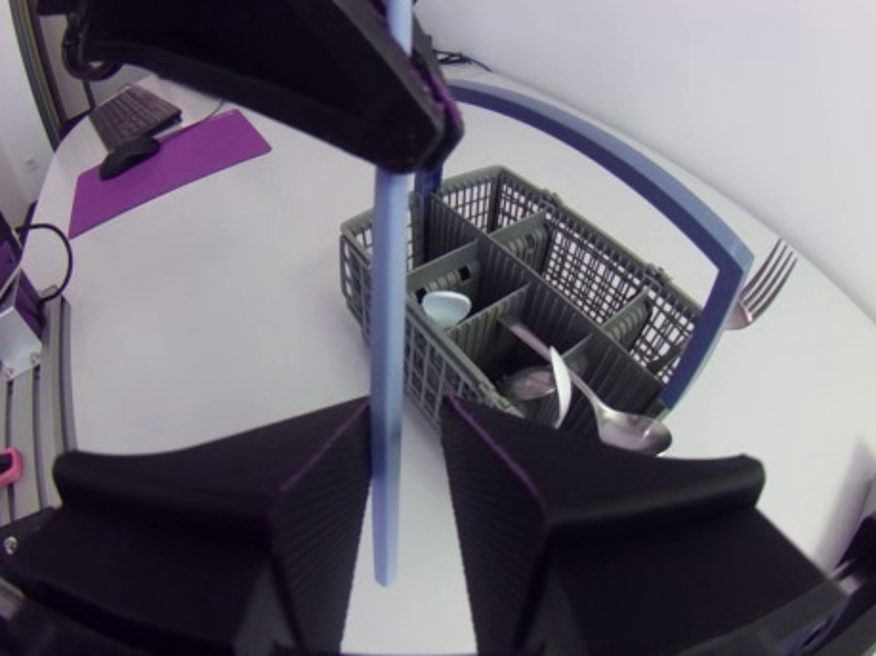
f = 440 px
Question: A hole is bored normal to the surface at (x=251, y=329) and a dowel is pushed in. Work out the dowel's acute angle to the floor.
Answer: 90°

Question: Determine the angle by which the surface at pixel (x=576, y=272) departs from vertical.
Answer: 2°

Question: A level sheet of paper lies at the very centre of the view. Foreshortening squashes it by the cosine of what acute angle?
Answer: 39°

